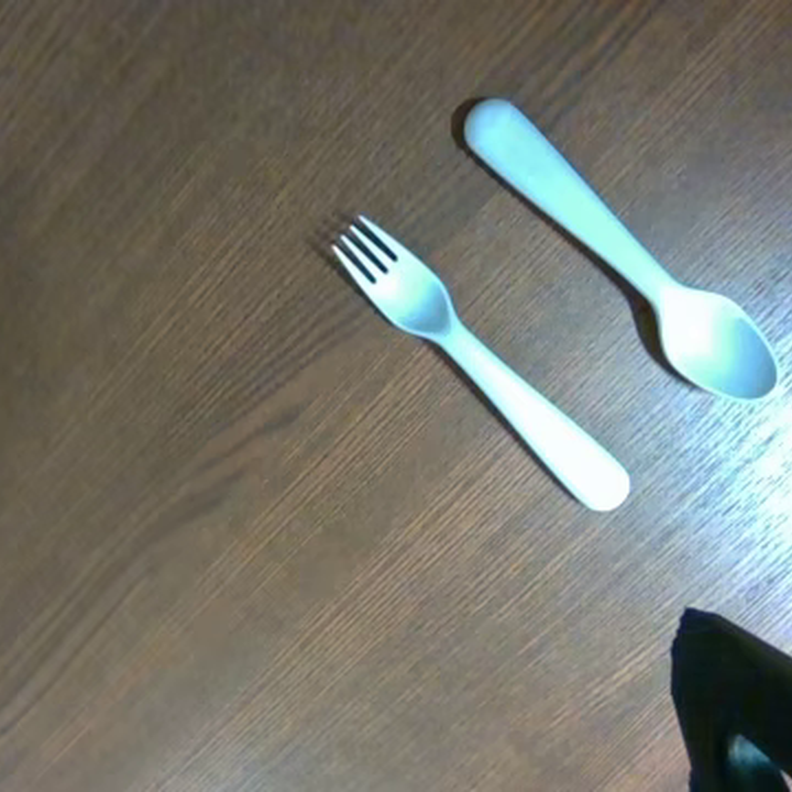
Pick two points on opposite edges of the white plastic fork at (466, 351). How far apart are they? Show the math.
Physical size ~ 16.1 cm
Opposite edges: (345, 231), (619, 504)
Size in the image = sqrt((619 - 345)**2 + (504 - 231)**2) = 387 px
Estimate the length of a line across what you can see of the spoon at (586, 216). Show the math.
Physical size ~ 16.1 cm
Opposite edges: (476, 106), (764, 394)
Size in the image = sqrt((764 - 476)**2 + (394 - 106)**2) = 407 px
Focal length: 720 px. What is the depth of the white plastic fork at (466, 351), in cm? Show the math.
Depth = focal length * physical size / size in the image = 720 * 16.1 / 387 = 30.0 cm
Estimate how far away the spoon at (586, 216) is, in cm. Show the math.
Depth = focal length * physical size / size in the image = 720 * 16.1 / 407 = 28.5 cm
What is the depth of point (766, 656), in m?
0.078
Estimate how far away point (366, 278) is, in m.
0.292
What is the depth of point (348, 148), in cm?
29.0
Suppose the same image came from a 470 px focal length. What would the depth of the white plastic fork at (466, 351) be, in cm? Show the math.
Depth = focal length * physical size / size in the image = 470 * 16.1 / 387 = 19.6 cm
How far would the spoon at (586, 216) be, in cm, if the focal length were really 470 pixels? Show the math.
Depth = focal length * physical size / size in the image = 470 * 16.1 / 407 = 18.6 cm
